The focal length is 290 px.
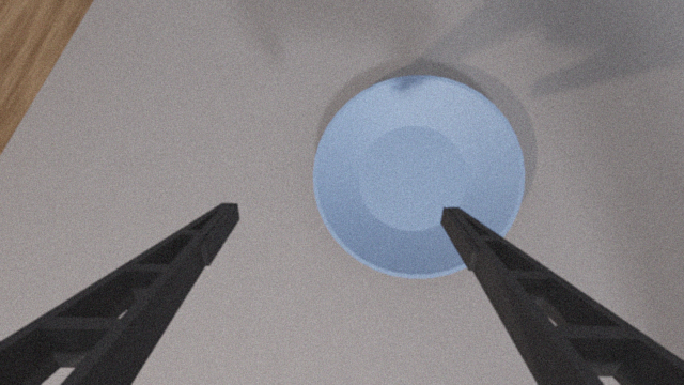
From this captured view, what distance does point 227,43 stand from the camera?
0.300m

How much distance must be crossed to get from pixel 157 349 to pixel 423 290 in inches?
10.11

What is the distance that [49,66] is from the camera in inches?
16.26

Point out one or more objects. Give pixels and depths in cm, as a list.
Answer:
- plate [416,172]: 24.5 cm

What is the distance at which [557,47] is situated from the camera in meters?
0.237

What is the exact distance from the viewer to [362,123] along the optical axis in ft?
0.818

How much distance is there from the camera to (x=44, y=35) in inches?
15.40

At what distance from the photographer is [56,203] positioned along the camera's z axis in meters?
0.322

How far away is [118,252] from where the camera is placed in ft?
0.985

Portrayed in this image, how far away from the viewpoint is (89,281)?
30.4 cm

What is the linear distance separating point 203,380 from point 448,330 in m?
0.223

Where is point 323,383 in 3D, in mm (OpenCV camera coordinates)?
(-16, 161, 247)

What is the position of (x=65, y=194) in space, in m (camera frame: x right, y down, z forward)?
(-0.303, 0.002, 0.321)

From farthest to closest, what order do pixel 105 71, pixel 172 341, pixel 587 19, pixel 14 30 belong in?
1. pixel 14 30
2. pixel 105 71
3. pixel 172 341
4. pixel 587 19

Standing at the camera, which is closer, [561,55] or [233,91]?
[561,55]

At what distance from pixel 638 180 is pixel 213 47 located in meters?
0.390

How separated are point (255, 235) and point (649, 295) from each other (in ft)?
1.010

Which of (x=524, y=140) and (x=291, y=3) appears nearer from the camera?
(x=524, y=140)
